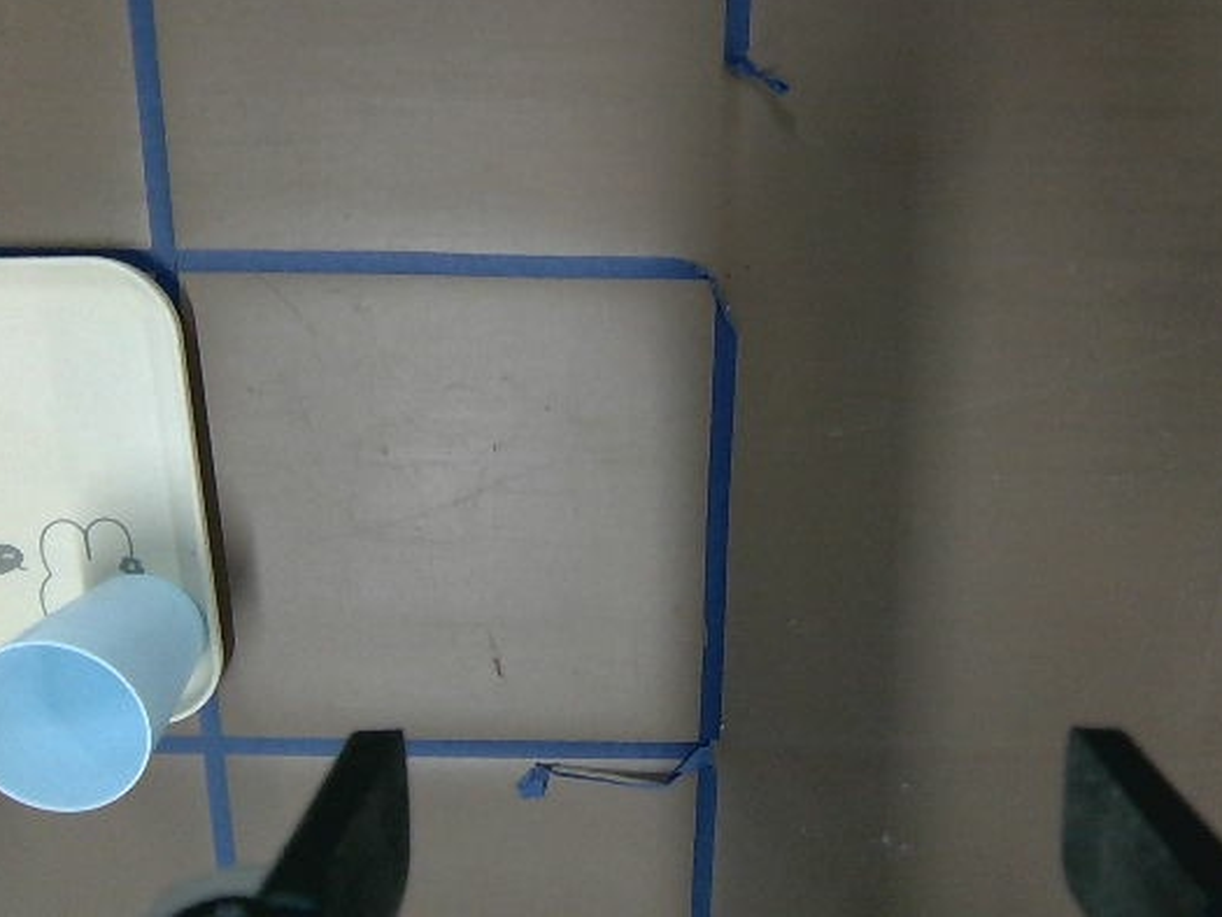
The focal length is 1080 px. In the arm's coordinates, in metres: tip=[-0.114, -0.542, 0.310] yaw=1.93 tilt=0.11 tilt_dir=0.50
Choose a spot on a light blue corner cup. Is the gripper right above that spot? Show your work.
Light blue corner cup: pixel (64, 713)
Going straight down, the gripper lands at: (683, 336)
Offset right in the picture: about -0.275 m
Offset up in the picture: about -0.155 m
Picture right, in the arm's axes = (cos(yaw), sin(yaw)) = (cos(1.93), sin(1.93)) = (-0.352, 0.936)
Picture up, in the arm's axes = (-sin(yaw), cos(yaw)) = (-0.936, -0.352)
Move = offset right * picture right + offset up * picture up = -0.275 * (-0.352, 0.936) + (-0.155) * (-0.936, -0.352) = (0.242, -0.203) m
New position = tip + move = (-0.114, -0.542) + (0.242, -0.203) = (0.128, -0.745) m
Length of the move = sqrt(0.242^2 + (-0.203)^2) = 0.316 m
Lined up (within 0.02 m)? 0.316 >= 0.02, so no
